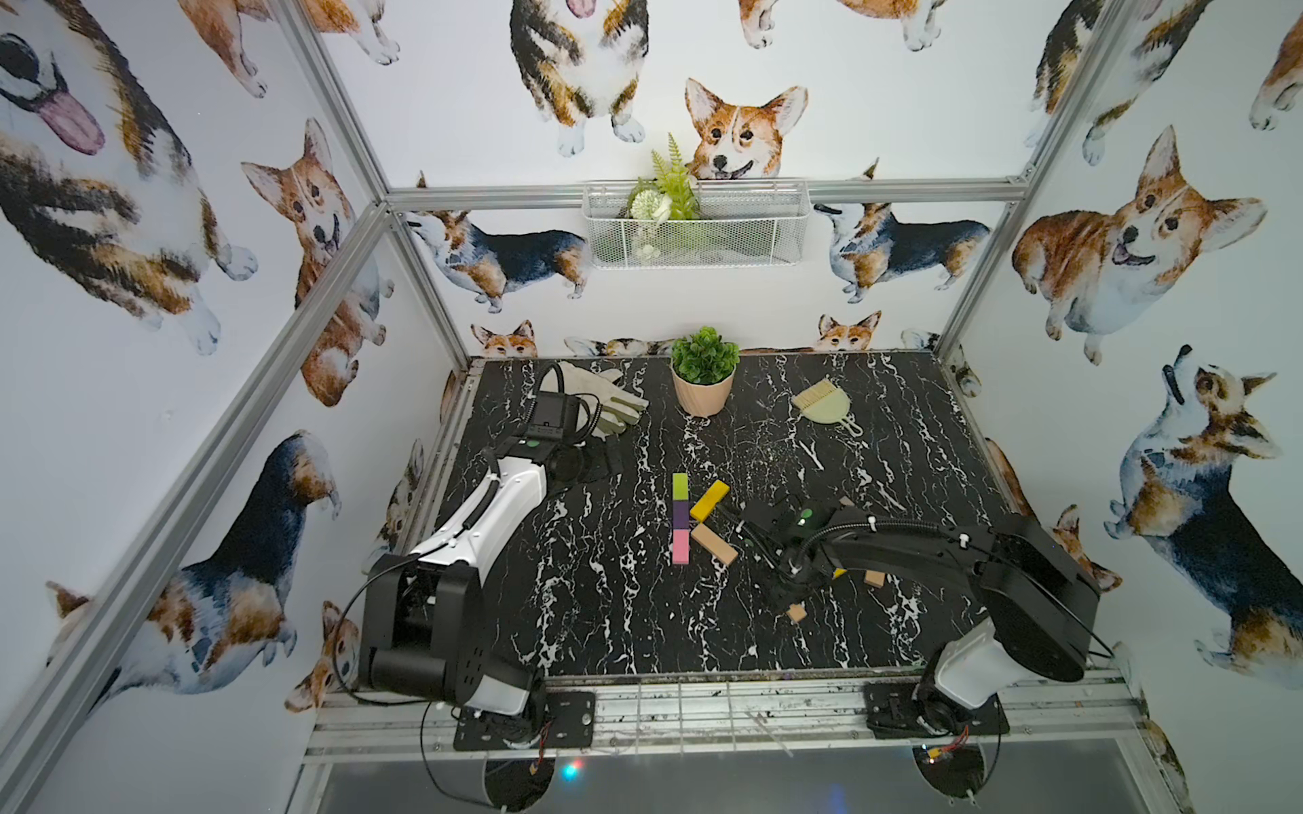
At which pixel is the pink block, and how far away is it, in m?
(681, 538), 0.933 m
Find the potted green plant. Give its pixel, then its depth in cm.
(704, 365), 103.6 cm
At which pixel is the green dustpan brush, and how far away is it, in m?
(827, 403), 1.145 m
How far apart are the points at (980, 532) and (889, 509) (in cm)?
50.1
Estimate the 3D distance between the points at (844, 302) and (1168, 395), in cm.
59.5
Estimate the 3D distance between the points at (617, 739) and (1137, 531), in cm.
83.5
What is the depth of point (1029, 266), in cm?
98.2
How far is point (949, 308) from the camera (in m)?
1.19
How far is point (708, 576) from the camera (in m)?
0.89
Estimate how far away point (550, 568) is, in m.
0.91
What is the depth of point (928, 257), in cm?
108.9
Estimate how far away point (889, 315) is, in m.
1.20
